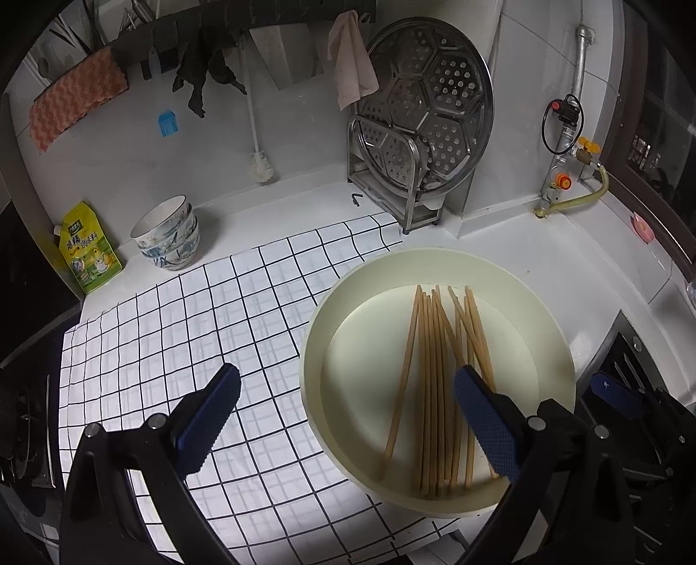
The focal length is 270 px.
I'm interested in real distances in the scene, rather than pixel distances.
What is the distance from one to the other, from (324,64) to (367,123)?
0.140 metres

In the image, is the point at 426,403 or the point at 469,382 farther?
the point at 426,403

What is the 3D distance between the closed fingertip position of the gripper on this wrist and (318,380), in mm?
140

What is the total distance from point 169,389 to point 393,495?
289mm

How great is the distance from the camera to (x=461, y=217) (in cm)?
41.9

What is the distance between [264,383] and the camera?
28.6 centimetres

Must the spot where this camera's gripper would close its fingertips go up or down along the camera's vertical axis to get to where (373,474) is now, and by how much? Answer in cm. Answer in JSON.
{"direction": "down", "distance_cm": 13.4}

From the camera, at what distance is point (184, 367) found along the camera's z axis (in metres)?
0.292

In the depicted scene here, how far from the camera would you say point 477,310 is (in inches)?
12.45

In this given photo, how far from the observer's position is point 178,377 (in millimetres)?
282

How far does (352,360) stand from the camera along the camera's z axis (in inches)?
11.01

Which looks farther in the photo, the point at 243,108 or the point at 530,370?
the point at 243,108

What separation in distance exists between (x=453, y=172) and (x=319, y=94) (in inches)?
11.70

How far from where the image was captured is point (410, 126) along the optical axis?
13.60 inches

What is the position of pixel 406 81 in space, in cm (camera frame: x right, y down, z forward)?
(9.0, -31.9, 30.5)

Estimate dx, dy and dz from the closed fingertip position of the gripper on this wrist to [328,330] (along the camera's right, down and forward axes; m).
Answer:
(-0.020, 0.007, 0.151)

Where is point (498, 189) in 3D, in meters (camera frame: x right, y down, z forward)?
(0.285, -0.192, 0.418)

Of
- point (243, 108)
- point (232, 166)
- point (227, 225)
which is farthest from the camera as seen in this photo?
point (227, 225)

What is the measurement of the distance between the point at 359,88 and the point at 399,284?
325 mm

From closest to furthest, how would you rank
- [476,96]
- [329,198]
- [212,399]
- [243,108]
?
[212,399] < [476,96] < [243,108] < [329,198]

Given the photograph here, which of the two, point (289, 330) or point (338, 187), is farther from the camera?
point (338, 187)

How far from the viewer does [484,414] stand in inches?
3.14

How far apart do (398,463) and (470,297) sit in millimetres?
222

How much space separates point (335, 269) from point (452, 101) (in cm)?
29.5

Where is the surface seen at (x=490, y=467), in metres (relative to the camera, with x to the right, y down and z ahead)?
(0.143, 0.176, 0.194)

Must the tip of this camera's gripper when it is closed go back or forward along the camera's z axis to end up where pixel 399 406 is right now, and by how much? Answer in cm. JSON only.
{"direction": "forward", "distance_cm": 11.6}

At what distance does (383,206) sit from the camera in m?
0.483
